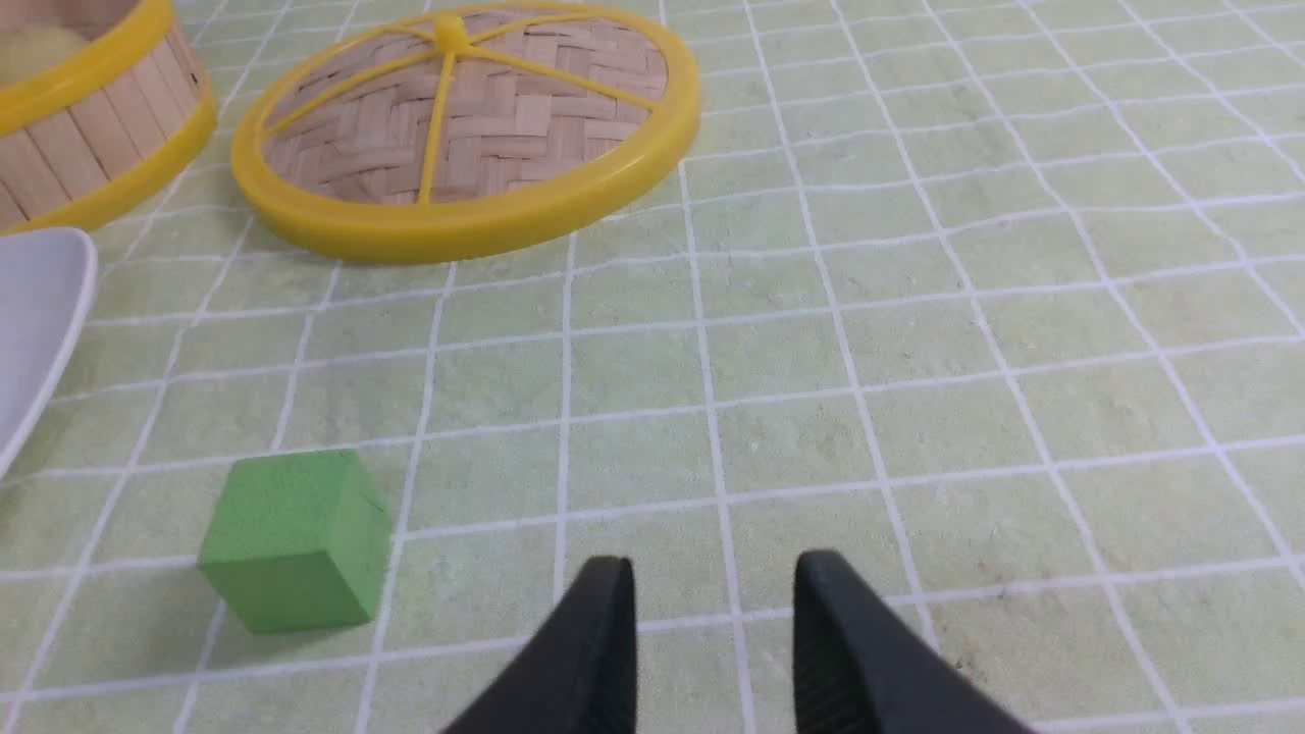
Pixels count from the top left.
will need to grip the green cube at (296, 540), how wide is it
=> Approx. 0.052 m.
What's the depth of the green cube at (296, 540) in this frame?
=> Approx. 0.235 m.
